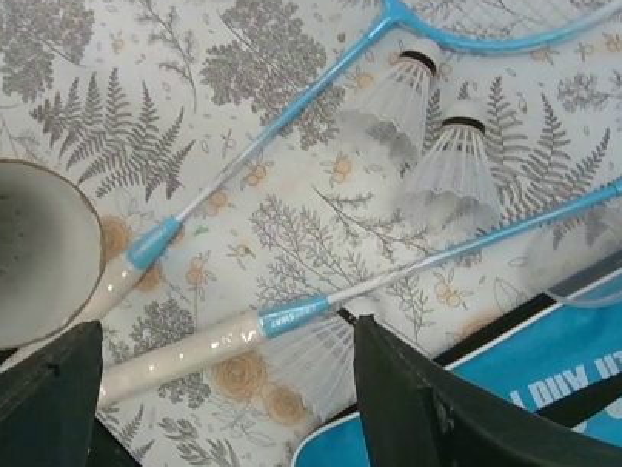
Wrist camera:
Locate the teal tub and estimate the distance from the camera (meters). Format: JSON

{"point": null, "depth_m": null}

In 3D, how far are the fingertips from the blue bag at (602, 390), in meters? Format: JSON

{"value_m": 0.290}

